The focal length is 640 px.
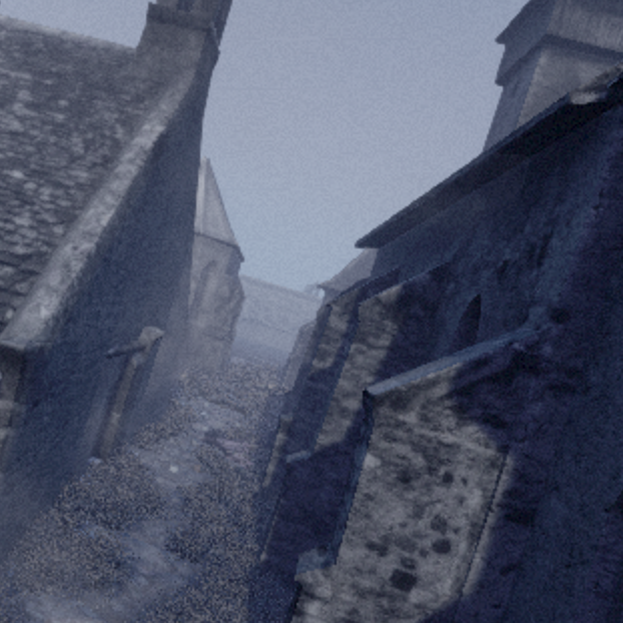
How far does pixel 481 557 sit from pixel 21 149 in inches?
349

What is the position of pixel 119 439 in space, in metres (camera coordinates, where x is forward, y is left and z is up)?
(14.07, 4.43, -2.94)

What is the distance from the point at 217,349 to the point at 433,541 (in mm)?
30674

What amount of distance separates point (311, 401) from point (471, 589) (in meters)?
8.70

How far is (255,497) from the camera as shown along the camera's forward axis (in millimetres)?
13913

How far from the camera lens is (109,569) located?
868cm

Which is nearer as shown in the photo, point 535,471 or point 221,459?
point 535,471

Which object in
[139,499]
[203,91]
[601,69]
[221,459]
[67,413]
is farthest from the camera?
[601,69]

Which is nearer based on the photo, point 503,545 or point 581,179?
point 503,545

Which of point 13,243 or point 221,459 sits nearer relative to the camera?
point 13,243

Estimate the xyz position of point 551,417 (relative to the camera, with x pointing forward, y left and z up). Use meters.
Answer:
(6.35, -2.08, -0.96)

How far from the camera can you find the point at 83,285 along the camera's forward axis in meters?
8.12

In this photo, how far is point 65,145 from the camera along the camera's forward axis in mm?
10357

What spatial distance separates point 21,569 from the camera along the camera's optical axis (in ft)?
25.5

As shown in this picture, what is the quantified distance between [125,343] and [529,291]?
28.0 ft

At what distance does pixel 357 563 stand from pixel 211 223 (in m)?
31.3

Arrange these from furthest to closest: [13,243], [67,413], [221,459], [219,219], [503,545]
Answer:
[219,219] → [221,459] → [67,413] → [13,243] → [503,545]

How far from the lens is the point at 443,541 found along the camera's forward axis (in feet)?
20.8

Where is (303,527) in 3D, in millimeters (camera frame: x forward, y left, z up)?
(10527, 211, -3495)

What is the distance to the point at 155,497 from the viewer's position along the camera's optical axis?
12445 millimetres

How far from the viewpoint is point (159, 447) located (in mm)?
17082

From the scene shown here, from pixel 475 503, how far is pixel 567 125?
391 centimetres

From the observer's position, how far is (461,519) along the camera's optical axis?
6360mm
